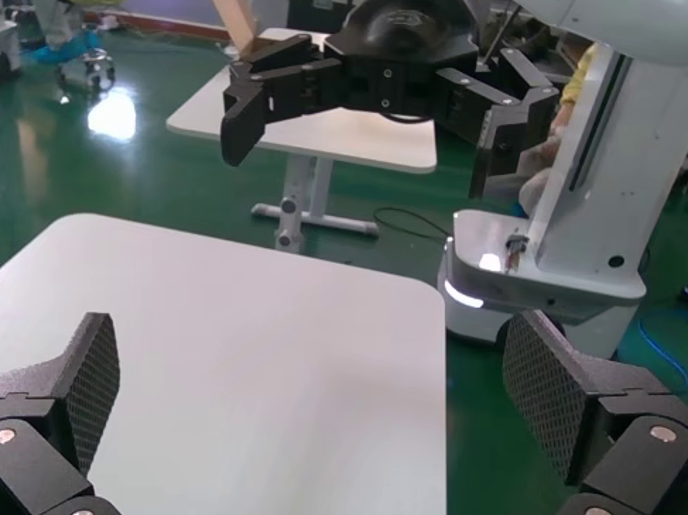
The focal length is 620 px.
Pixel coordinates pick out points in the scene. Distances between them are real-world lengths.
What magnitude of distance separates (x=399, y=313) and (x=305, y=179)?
76.9cm

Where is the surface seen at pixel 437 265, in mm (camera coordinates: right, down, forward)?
(389, 39, 2706)

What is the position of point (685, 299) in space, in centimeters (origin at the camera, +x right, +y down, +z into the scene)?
(145.6, 18.8, 282.5)

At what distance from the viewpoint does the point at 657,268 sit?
3092 mm

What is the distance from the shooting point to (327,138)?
139.7 cm

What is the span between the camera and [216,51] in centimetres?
523.4

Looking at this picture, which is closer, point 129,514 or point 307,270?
point 129,514

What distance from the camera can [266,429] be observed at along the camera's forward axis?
0.611 meters

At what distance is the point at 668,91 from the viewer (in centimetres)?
170.2

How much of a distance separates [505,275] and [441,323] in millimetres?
1231

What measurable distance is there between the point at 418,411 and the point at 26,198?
2470 millimetres

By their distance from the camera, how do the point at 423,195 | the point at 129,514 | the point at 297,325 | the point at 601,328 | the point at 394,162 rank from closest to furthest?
1. the point at 129,514
2. the point at 297,325
3. the point at 394,162
4. the point at 601,328
5. the point at 423,195

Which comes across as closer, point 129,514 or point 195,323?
point 129,514

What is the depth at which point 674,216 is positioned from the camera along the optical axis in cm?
366.8

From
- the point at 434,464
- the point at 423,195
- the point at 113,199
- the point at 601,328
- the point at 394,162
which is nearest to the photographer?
the point at 434,464

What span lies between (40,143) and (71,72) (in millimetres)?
1061

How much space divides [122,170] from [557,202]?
204.8 centimetres

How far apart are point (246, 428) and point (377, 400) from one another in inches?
5.99

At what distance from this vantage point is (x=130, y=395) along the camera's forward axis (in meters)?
0.621

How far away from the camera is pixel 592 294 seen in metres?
1.957

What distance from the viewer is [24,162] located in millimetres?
2885

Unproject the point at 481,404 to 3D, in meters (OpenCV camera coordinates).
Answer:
(0.429, 0.469, 1.997)

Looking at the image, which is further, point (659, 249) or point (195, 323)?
point (659, 249)
